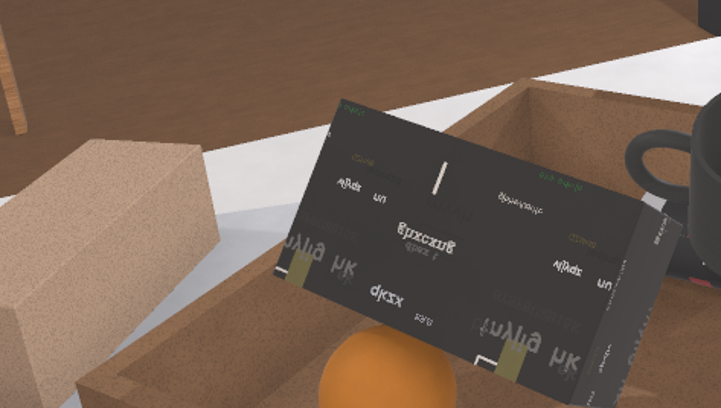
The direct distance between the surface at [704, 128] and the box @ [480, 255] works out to 6.4 inches.
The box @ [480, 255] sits 22.3 inches from the camera.
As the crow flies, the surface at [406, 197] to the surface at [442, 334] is 2.7 inches.
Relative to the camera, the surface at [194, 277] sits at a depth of 32.4 inches.
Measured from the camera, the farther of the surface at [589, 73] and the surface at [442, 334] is the surface at [589, 73].
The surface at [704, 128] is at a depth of 25.5 inches.
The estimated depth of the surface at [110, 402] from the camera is 23.0 inches.
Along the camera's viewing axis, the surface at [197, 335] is 25.0 inches out.
